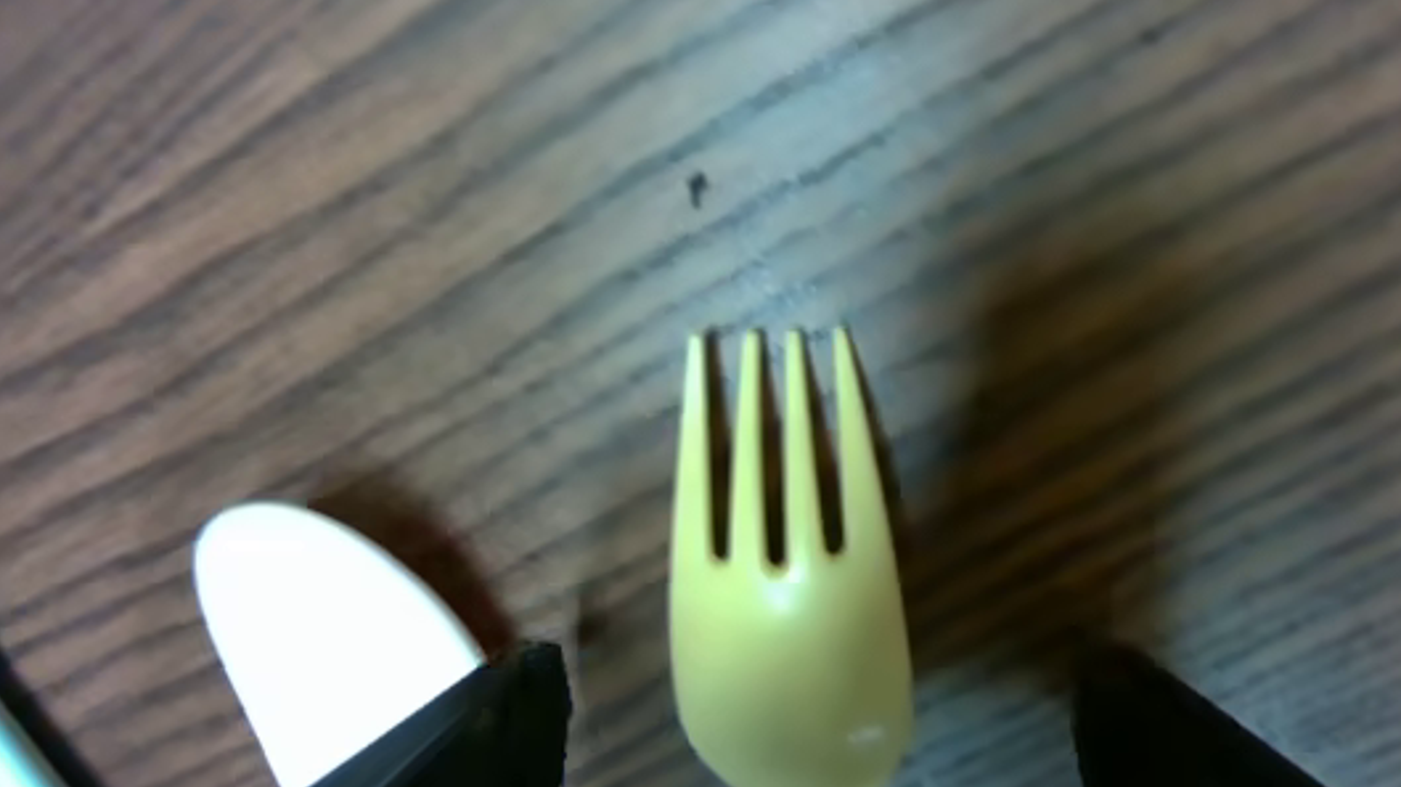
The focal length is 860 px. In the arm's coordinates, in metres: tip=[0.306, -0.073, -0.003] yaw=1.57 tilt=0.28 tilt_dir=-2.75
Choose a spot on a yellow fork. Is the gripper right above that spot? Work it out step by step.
Yellow fork: pixel (785, 621)
Where the gripper would land: (806, 692)
Offset right in the picture ≈ -0.002 m
Offset up in the picture ≈ 0.008 m
Picture right, in the arm's axes = (cos(yaw), sin(yaw)) = (cos(1.57), sin(1.57)) = (0.001, 1.000)
Picture up, in the arm's axes = (-sin(yaw), cos(yaw)) = (-1.000, 0.001)
Move = offset right × picture right + offset up × picture up = -0.002 × (0.001, 1.000) + 0.008 × (-1.000, 0.001) = (-0.008, -0.002) m
Goal = tip + move = (0.306, -0.073) + (-0.008, -0.002) = (0.298, -0.075) m
Distance to move = √((-0.008)² + (-0.002)²) = 0.008 m
Lined up (within 0.02 m)? 0.008 < 0.02, so yes
